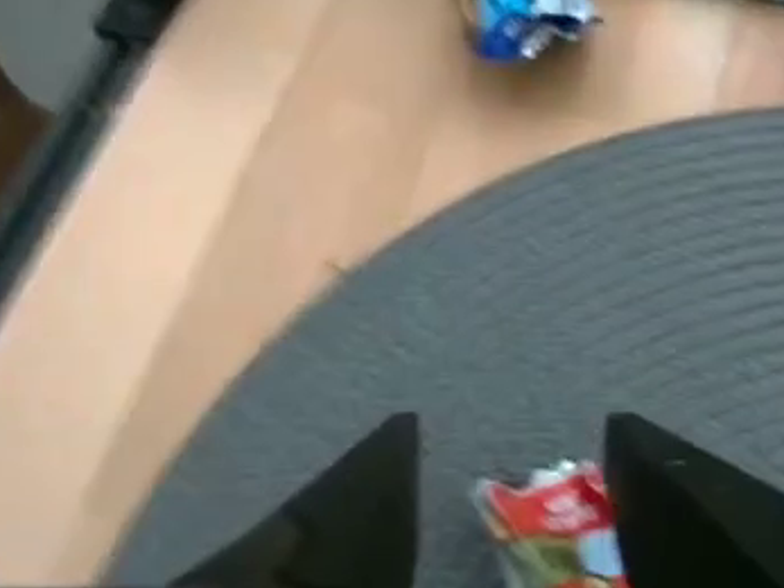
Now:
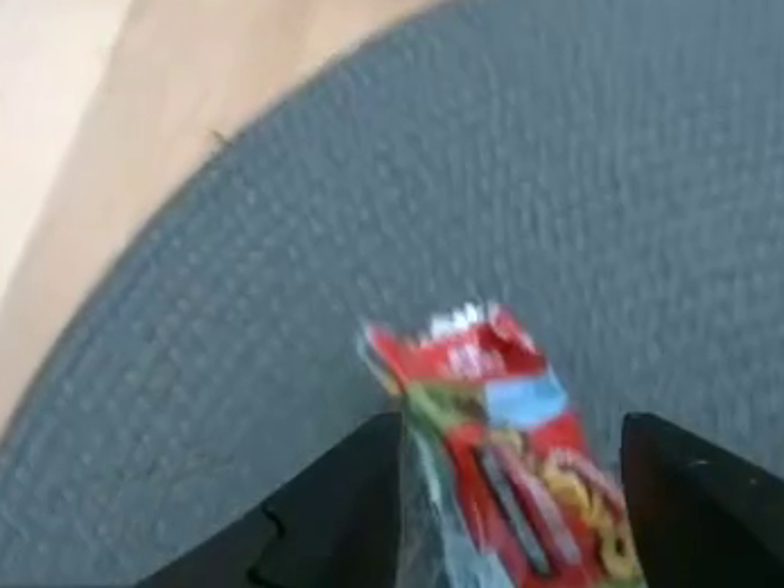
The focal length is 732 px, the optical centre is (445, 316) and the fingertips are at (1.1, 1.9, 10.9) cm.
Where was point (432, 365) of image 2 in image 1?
[533, 512]
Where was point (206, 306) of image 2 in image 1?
[320, 424]
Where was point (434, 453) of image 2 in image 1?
out of view
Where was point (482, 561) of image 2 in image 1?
out of view
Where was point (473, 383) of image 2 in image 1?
[570, 533]
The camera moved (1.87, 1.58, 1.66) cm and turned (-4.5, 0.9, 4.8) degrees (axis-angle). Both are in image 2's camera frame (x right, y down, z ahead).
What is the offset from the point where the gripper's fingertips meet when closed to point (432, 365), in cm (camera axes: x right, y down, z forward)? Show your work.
Same point in image 1: (533, 512)
Lens distortion: small
Without the rotation = (533, 512) rotated by (4.5, -0.9, -4.8) degrees = (533, 444)
Parallax in x = 533 − 432 = 101 px
Pixels from centre = 533 − 445 = 88 px
Depth = (focal length × move right − pixels from centre × move ahead) / parallax = (732 × 1.87 − 88 × 1.66) / 101 = (1368.84 − 146.08) / 101 = 1222.76 / 101 = 12.1 cm
Right of the camera = (x − centre x) × depth / focal length = (432 − 445) × 12.1 / 732 = -0.2 cm
Down from the camera = (y − centre y) × depth / focal length = (365 − 316) × 12.1 / 732 = 0.8 cm
Offset = (right, down, depth) − fingertips = (-0.2, 0.8, 12.1) − (1.1, 1.9, 10.9) = (-1.3, -1.1, 1.2) cm
Between the fingers? maybe
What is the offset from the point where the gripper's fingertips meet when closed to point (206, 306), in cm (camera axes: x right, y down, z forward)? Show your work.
Same point in image 1: (320, 424)
Lens distortion: small
Without the rotation = (320, 424) rotated by (4.5, -0.9, -4.8) degrees = (316, 377)
Parallax in x = 316 − 206 = 110 px
Pixels from centre = 316 − 445 = -129 px
Depth = (focal length × move right − pixels from centre × move ahead) / parallax = (732 × 1.87 − (-129) × 1.66) / 110 = (1368.84 − (-214.14)) / 110 = 1582.98 / 110 = 14.4 cm
Right of the camera = (x − centre x) × depth / focal length = (206 − 445) × 14.4 / 732 = -4.7 cm
Down from the camera = (y − centre y) × depth / focal length = (306 − 316) × 14.4 / 732 = -0.2 cm
Offset = (right, down, depth) − fingertips = (-4.7, -0.2, 14.4) − (1.1, 1.9, 10.9) = (-5.8, -2.1, 3.5) cm
Between the fingers? no
